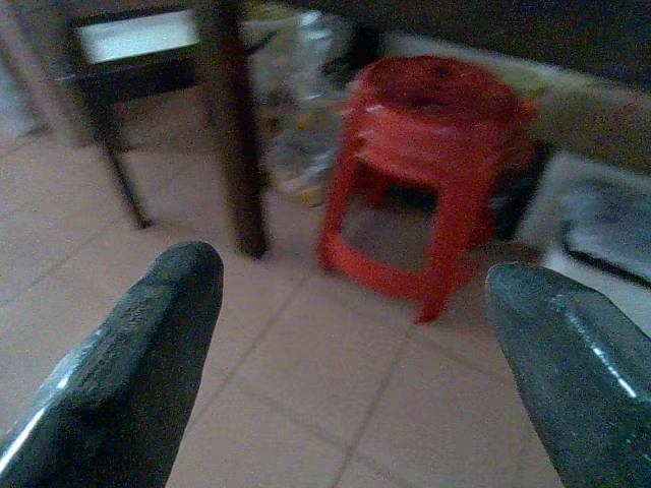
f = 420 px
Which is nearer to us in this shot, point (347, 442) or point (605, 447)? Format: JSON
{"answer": "point (605, 447)"}

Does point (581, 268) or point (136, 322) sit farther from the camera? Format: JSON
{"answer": "point (581, 268)"}

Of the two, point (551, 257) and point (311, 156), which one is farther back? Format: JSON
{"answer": "point (311, 156)"}

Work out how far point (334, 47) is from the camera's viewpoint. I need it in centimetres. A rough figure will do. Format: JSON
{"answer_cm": 107}

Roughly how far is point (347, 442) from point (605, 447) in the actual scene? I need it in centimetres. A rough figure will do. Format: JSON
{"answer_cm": 77}

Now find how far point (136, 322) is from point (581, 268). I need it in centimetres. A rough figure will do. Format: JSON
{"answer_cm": 91}

